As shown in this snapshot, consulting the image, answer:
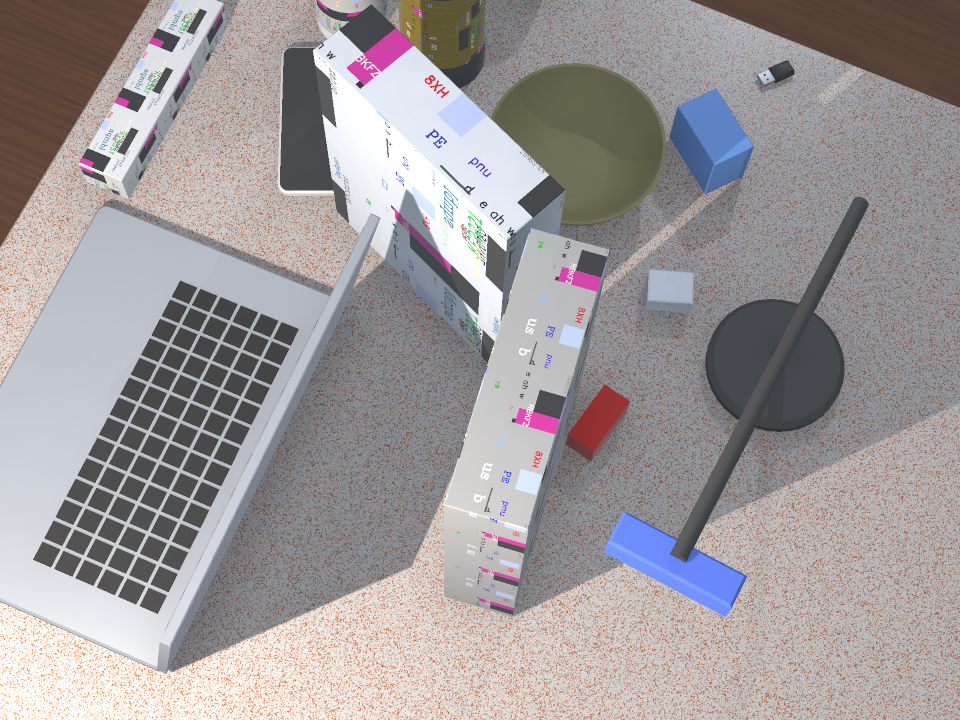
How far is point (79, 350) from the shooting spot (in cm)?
141.0

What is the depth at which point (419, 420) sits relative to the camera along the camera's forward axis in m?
1.407

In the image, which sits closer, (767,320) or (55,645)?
(55,645)

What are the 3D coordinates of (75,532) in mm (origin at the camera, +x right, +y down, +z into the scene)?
(-325, 139, 1356)

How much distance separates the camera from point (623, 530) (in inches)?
43.34

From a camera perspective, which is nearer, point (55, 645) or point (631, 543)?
point (631, 543)

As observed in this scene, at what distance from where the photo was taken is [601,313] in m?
1.443

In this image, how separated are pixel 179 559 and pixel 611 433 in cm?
36.8

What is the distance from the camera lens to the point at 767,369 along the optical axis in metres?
1.165

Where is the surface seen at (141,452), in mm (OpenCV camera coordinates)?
(-277, 76, 1380)

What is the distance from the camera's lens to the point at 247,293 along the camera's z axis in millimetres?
1430

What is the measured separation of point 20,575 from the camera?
1.345m

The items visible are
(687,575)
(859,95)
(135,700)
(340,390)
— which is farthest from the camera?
(859,95)

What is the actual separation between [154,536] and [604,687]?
380mm

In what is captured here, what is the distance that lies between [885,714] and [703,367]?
1.044ft

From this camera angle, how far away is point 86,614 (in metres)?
1.335

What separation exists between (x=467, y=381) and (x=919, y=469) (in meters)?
0.383
